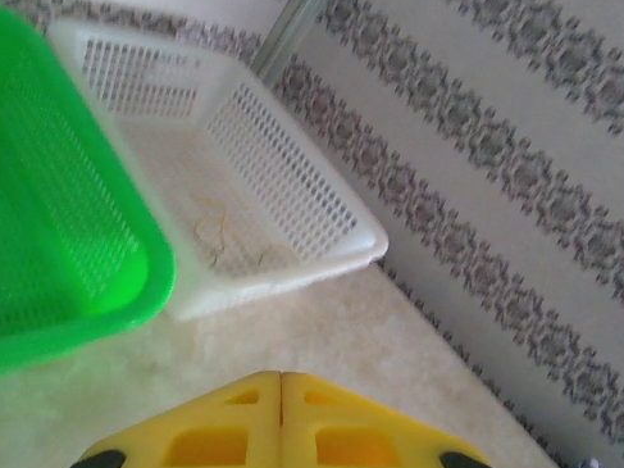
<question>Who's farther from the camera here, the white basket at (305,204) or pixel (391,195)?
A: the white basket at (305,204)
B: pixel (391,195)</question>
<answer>B: pixel (391,195)</answer>
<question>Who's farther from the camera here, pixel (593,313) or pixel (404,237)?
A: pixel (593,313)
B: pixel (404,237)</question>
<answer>B: pixel (404,237)</answer>
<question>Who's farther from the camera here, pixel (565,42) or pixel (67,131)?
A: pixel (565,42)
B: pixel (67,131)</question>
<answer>A: pixel (565,42)</answer>
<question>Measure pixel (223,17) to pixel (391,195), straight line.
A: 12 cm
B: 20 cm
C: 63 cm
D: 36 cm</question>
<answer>D: 36 cm</answer>
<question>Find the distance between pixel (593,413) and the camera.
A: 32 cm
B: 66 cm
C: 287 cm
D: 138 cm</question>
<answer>B: 66 cm</answer>
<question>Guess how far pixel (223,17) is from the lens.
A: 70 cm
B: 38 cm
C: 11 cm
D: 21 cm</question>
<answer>A: 70 cm</answer>
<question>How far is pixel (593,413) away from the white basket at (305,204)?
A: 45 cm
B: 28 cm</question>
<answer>A: 45 cm</answer>
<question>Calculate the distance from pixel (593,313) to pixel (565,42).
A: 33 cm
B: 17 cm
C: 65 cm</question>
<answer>A: 33 cm</answer>
